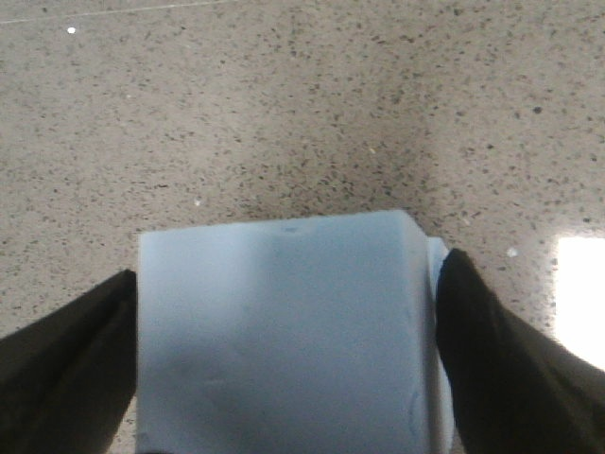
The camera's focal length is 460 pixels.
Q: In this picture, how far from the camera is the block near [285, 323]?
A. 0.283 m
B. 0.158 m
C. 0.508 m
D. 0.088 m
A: D
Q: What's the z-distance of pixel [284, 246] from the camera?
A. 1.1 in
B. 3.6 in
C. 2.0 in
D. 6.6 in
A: B
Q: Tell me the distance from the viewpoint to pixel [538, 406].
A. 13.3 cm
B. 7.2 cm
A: B
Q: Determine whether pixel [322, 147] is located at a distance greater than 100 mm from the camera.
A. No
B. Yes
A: B
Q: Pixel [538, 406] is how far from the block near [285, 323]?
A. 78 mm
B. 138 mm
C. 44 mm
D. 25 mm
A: C
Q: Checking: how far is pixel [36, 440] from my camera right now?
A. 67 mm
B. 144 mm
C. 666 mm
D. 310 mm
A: A
